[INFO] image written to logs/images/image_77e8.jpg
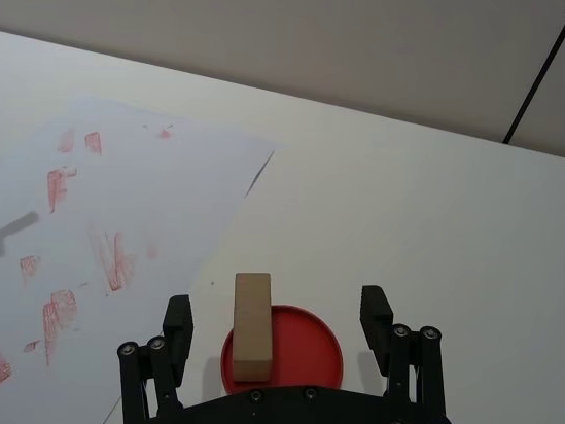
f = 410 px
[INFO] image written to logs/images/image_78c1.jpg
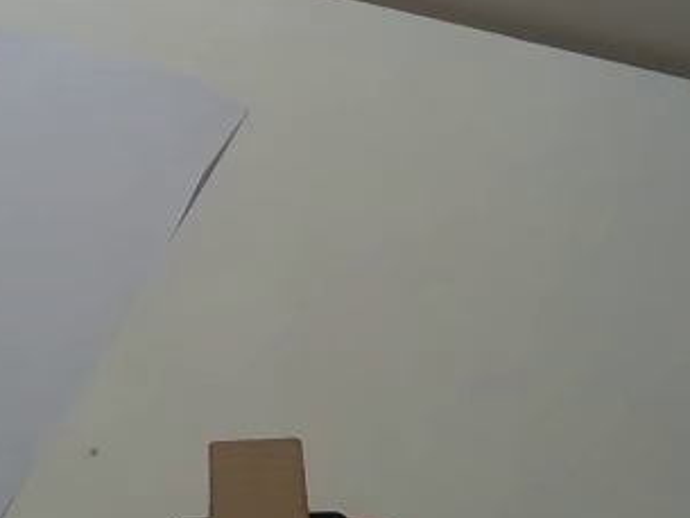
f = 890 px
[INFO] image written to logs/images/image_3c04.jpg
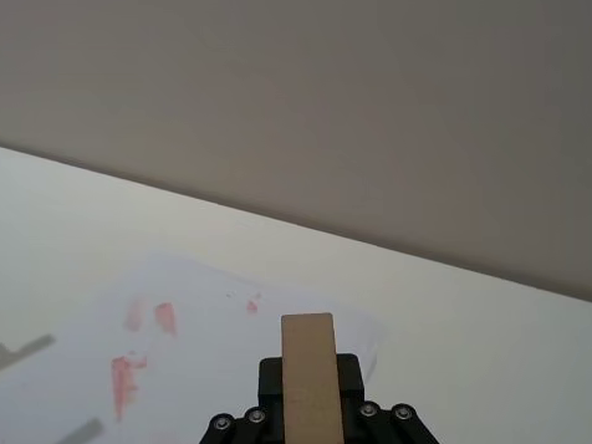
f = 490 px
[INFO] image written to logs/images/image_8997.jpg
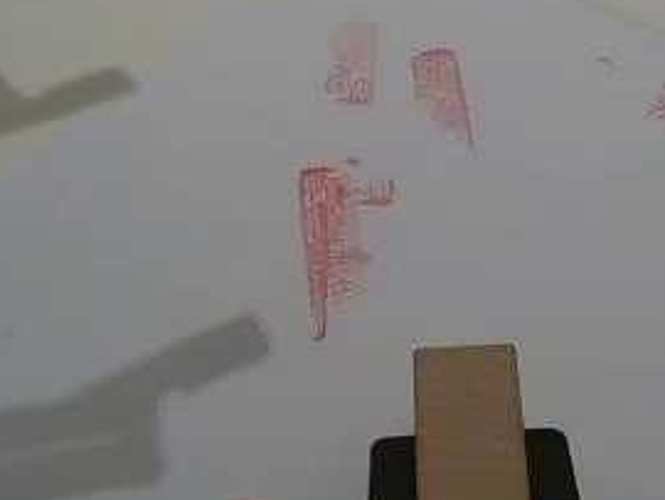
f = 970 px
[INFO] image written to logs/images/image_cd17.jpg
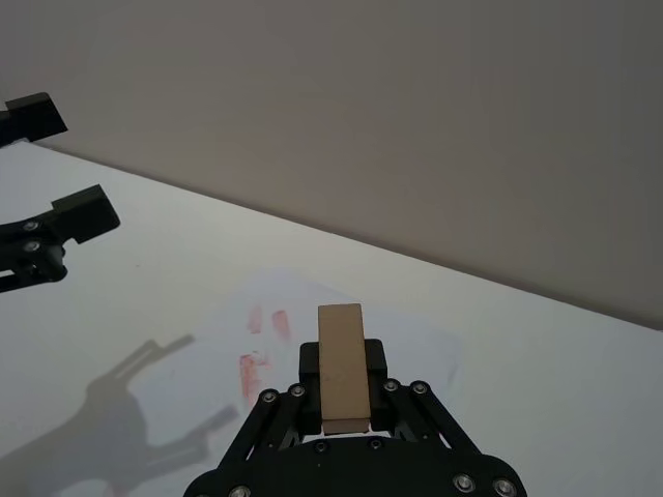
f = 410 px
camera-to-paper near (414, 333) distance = 0.345 metres
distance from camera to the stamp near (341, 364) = 0.152 metres
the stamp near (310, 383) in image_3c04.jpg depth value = 0.150 metres
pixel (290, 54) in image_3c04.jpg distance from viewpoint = 0.343 metres
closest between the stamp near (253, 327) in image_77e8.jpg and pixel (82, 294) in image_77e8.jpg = The stamp near (253, 327) in image_77e8.jpg
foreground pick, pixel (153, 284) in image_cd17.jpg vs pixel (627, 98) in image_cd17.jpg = Pixel (627, 98) in image_cd17.jpg
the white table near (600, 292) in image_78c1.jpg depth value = 0.268 metres
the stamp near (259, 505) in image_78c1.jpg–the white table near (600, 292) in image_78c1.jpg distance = 0.148 metres
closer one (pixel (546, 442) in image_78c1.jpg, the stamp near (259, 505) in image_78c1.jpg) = The stamp near (259, 505) in image_78c1.jpg
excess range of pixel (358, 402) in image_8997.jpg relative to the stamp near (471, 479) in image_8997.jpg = 0.045 metres
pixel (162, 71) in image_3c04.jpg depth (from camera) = 0.400 metres
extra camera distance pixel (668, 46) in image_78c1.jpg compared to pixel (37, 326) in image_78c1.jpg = 0.110 metres
